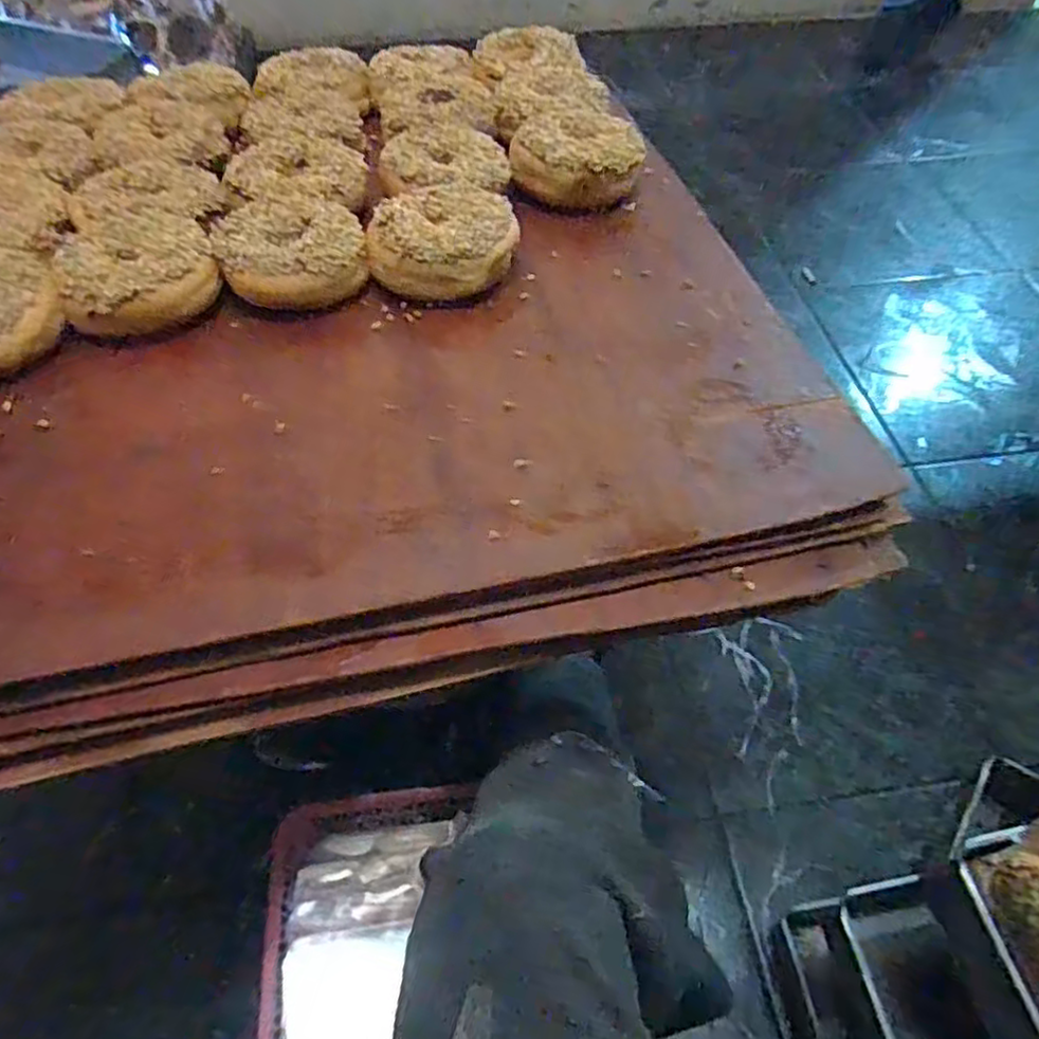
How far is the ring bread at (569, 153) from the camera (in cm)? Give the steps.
Edges: (508, 154), (646, 154)
True span ≈ 10.4 cm
Span in the image = 646 - 508 = 138 px
Focal length ≈ 710 px
Distance = focal length · true span / span in the image = 710 · 10.4 / 138 = 53.5 cm
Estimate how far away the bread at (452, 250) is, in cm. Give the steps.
Edges: (365, 242), (520, 242)
True span ≈ 10.0 cm
Span in the image = 520 - 365 = 155 px
Distance = focal length · true span / span in the image = 710 · 10.0 / 155 = 45.8 cm
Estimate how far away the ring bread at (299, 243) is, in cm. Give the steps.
Edges: (213, 250), (366, 251)
True span ≈ 9.9 cm
Span in the image = √((366 - 213)² + (251 - 250)²) = 153 px
Distance = focal length · true span / span in the image = 710 · 9.9 / 153 = 45.9 cm
